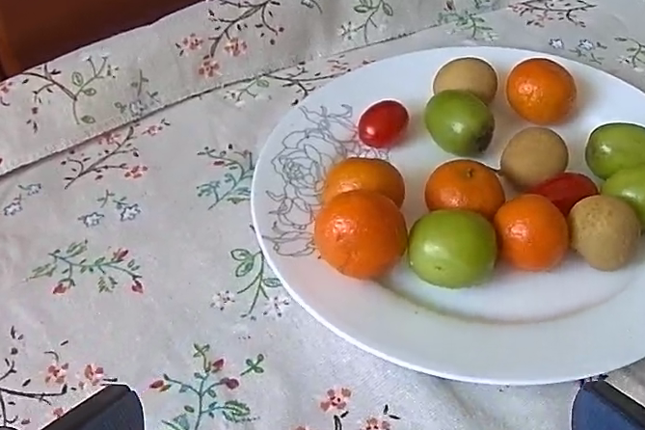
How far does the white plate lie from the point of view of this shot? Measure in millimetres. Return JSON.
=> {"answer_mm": 250}
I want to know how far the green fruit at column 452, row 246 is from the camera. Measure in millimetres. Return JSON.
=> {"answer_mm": 250}
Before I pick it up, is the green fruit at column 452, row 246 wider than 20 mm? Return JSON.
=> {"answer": true}
